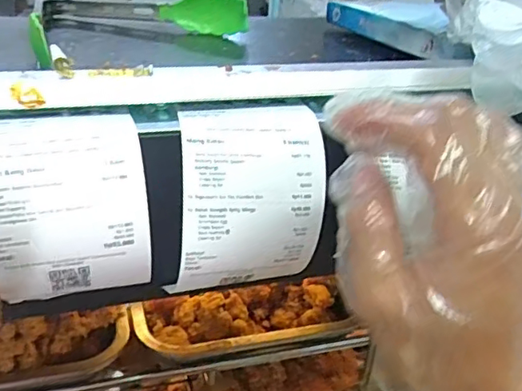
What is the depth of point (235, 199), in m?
0.293
